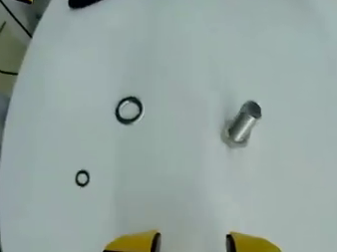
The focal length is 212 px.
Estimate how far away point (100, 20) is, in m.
0.28
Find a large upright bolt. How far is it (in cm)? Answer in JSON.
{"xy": [241, 124], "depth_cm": 18.3}
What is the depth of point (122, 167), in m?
0.21
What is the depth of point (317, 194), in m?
0.21
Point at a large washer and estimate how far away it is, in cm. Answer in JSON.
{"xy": [129, 108], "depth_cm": 23.4}
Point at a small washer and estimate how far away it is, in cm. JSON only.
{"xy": [84, 179], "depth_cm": 20.9}
